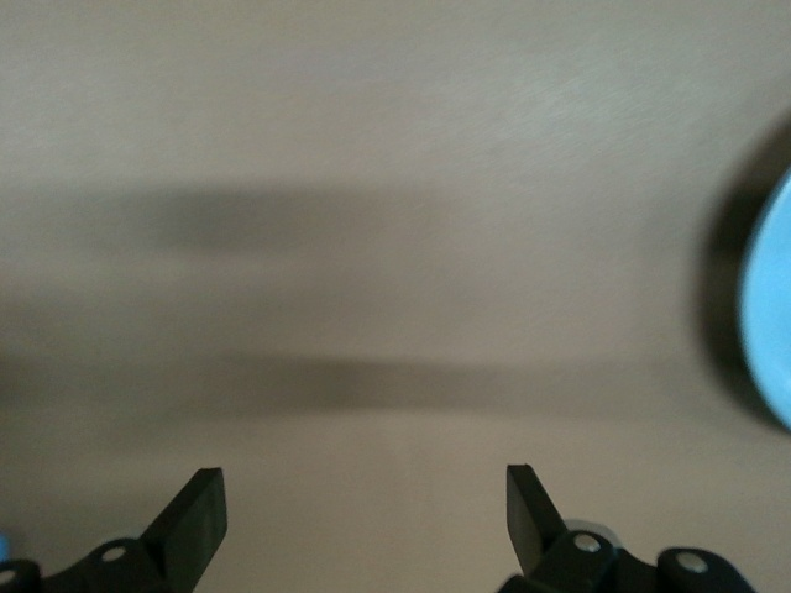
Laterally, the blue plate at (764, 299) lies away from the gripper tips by 18.4 centimeters to the right.
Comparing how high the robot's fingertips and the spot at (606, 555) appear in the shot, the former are higher.
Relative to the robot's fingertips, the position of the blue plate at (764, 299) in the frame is higher.
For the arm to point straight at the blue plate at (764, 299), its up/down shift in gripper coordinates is 5.2 centimeters up.
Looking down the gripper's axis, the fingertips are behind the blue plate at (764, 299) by 6.4 centimeters.
